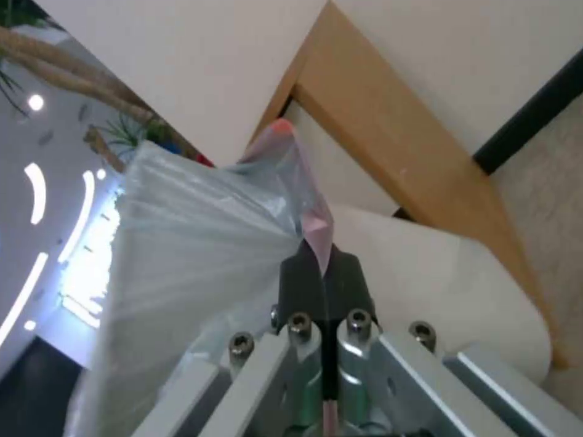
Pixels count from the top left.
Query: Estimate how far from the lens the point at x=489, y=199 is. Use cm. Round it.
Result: 54
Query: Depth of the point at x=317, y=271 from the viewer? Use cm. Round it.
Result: 12
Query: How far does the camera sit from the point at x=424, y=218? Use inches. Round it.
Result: 13
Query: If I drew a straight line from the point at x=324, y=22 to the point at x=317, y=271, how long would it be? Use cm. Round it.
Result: 41
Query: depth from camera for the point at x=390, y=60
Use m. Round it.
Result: 0.60
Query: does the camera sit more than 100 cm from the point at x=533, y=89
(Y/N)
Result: N
